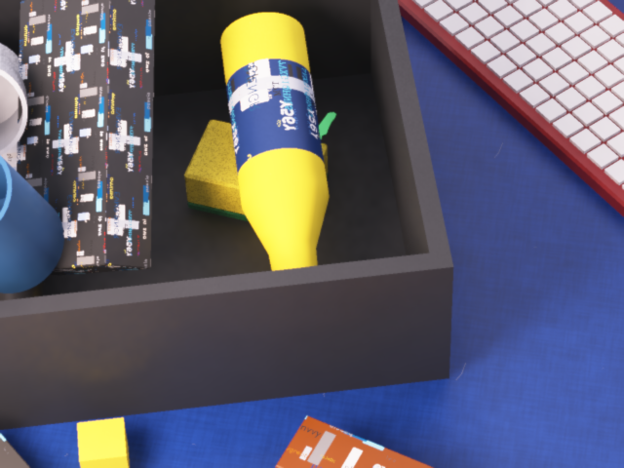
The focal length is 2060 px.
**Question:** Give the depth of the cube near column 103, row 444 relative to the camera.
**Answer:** Depth: 1.32 m.

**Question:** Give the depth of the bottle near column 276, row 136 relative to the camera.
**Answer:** Depth: 1.39 m.

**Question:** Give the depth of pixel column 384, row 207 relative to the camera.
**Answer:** Depth: 1.48 m.

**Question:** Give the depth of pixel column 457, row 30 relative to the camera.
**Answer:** Depth: 1.57 m.

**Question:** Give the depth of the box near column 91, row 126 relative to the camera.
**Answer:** Depth: 1.34 m.

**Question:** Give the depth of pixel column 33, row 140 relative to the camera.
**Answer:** Depth: 1.38 m.

